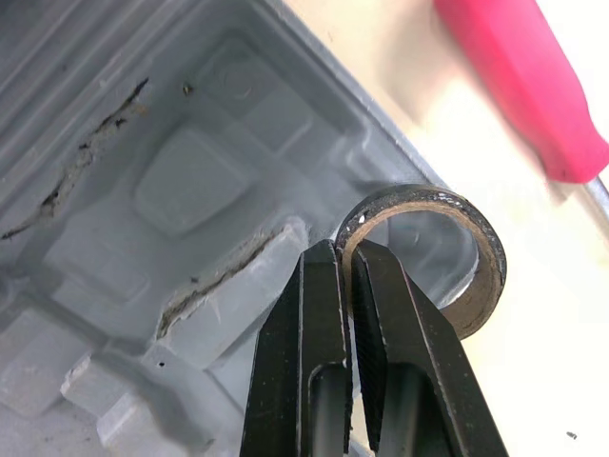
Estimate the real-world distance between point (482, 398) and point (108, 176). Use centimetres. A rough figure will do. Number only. 10
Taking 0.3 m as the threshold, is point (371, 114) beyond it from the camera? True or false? False
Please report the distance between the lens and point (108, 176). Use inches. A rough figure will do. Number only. 4
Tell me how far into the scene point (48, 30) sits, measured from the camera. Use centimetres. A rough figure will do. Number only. 9
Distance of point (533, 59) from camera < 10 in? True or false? True
